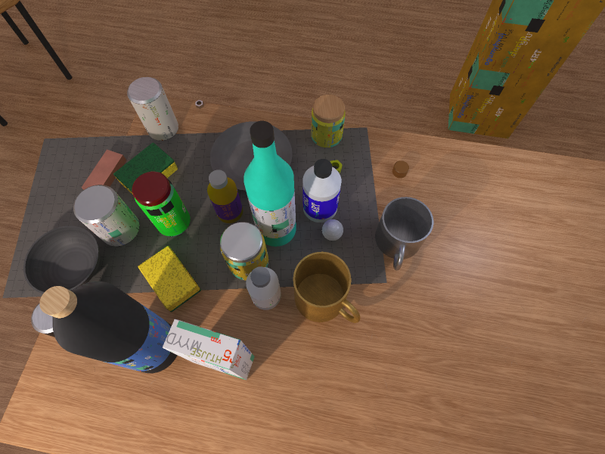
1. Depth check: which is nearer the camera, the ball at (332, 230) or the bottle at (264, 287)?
Should be the bottle.
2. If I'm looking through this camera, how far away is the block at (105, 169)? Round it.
The block at (105, 169) sits about 33 in away.
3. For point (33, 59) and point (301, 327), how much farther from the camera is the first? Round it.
Around 57 in, I think.
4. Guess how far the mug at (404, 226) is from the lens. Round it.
31 in or so.
